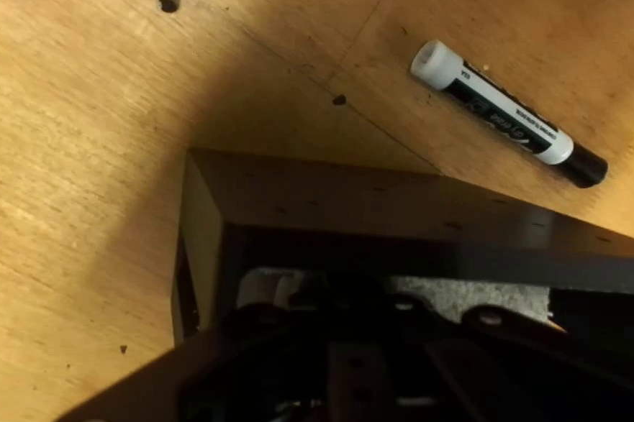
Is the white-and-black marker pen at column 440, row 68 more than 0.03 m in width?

No

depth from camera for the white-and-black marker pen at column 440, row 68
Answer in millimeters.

240

